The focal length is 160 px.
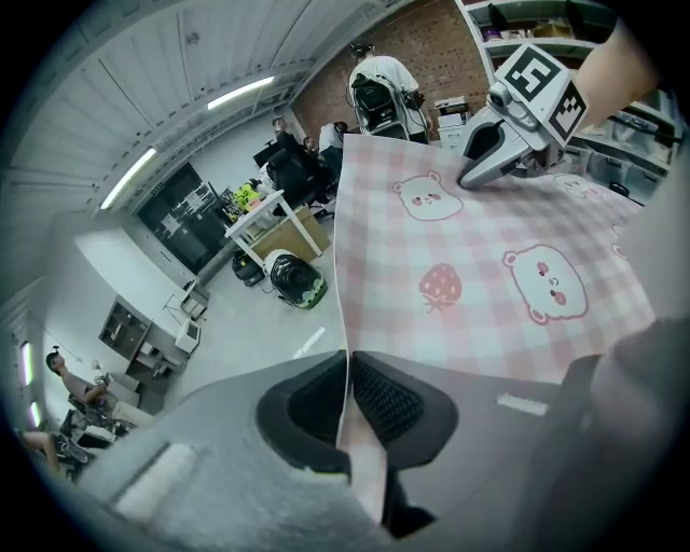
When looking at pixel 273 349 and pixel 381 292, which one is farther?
pixel 273 349

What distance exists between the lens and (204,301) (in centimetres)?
245.2

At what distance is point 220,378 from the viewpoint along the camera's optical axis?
1136mm

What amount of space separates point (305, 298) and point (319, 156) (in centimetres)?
288.8

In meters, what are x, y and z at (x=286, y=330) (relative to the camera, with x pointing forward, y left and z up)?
(1.241, 0.503, -0.483)

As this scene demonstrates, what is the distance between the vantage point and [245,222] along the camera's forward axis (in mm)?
1128

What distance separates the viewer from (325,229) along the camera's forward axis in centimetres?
213.7

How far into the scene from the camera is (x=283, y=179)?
200.5 cm

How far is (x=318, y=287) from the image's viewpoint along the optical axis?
1205 mm

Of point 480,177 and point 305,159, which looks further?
point 305,159

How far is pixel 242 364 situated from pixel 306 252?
48.81 inches

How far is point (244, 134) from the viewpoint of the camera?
2.999 meters

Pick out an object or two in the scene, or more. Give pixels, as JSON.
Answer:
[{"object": "cloth", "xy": [486, 270]}]

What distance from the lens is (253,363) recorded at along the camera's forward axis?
1.134m

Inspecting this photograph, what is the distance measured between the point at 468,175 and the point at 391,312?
206 mm

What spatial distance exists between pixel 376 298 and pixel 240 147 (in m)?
5.167

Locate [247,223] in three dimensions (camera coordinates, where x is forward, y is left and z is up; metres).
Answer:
(1.145, 0.794, 0.378)

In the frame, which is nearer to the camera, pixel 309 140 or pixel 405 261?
pixel 405 261
